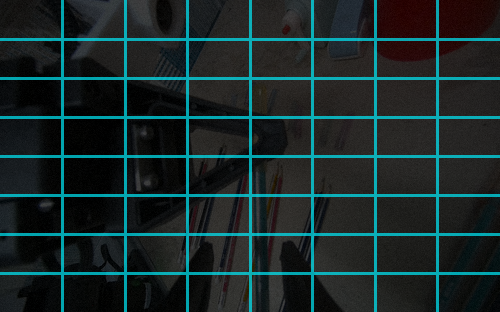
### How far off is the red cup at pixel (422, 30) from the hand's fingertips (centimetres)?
Measured from the fingertips, the red cup at pixel (422, 30) is 25.8 centimeters away.

